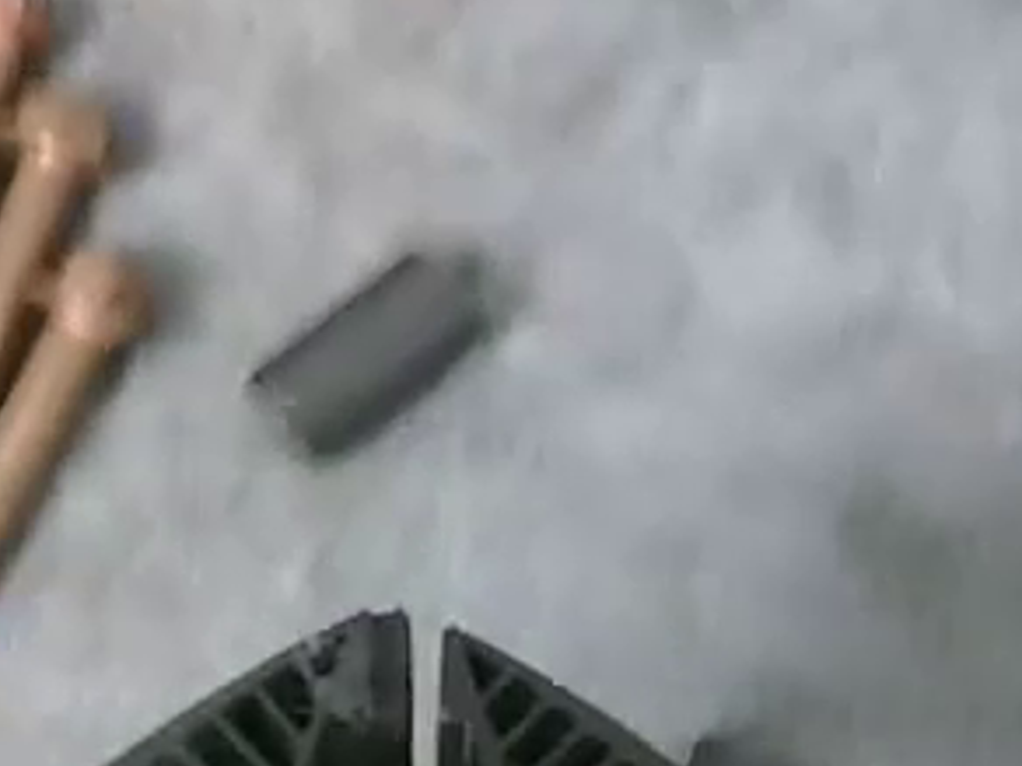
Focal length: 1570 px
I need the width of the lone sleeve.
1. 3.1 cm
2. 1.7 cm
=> 2.
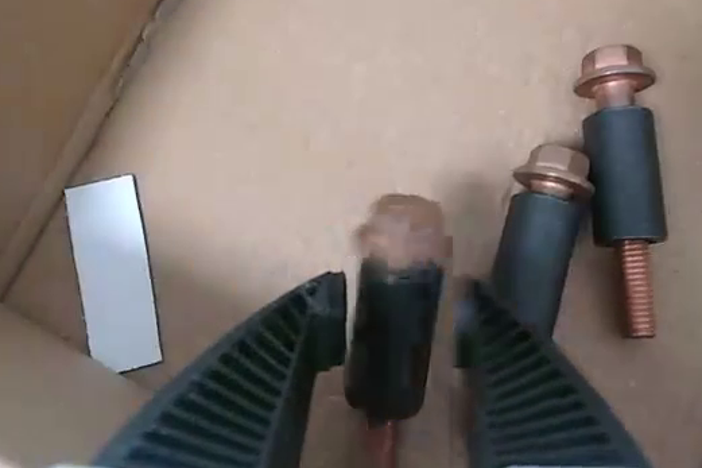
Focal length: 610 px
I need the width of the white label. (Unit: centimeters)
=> 1.8 cm
